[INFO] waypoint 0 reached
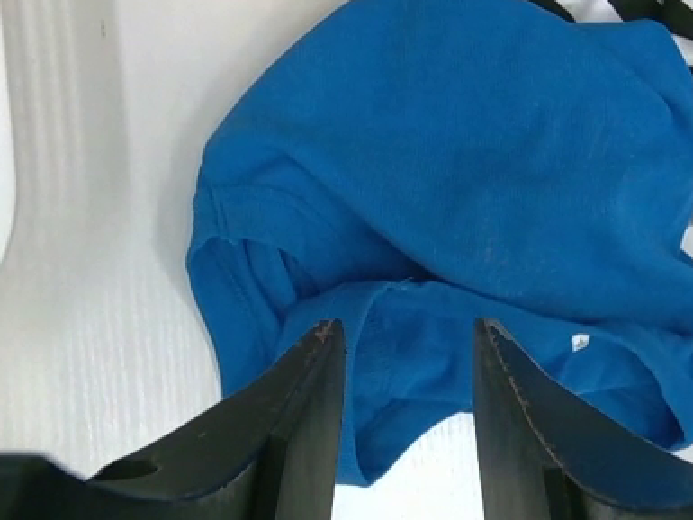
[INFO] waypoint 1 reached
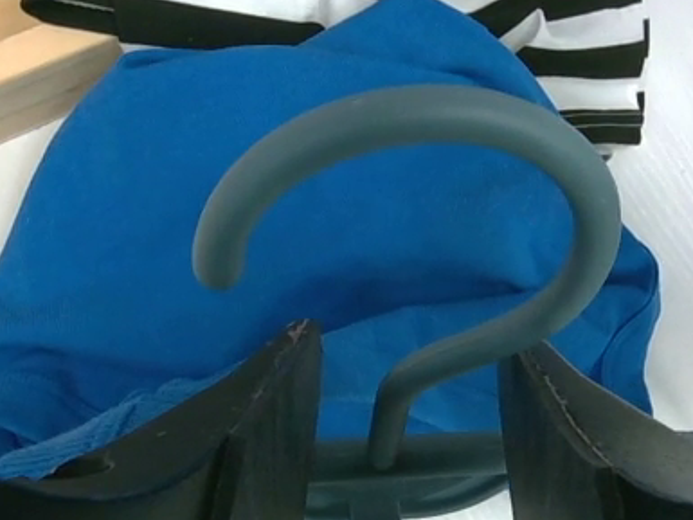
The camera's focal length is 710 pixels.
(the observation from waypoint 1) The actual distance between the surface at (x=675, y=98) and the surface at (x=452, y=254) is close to 18.8 cm.
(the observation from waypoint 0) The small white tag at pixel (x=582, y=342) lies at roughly 36.4 cm from the camera.
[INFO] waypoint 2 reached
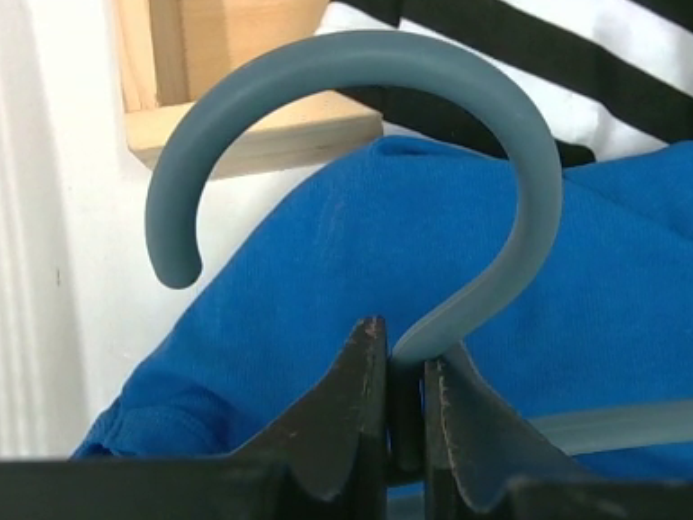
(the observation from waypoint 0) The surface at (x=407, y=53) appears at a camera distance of 32.5 cm.
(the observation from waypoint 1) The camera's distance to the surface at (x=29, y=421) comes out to 26.9 cm.
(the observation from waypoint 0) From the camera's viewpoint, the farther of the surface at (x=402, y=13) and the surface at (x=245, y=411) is the surface at (x=402, y=13).
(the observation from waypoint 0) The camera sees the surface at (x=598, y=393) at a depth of 39.0 cm.
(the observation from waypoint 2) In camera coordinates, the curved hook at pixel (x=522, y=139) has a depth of 9.2 cm.
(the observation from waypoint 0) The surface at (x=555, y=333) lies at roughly 34.4 cm from the camera.
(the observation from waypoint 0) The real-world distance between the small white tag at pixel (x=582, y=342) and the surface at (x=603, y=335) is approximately 2.1 cm.
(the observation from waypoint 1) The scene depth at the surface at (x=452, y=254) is 28.2 cm.
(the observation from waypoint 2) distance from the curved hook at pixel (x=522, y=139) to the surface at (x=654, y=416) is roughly 7.9 cm
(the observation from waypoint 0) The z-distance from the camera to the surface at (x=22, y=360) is 31.4 cm.
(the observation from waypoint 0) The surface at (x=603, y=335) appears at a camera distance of 34.4 cm.
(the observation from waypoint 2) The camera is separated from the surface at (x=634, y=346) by 23.5 cm.
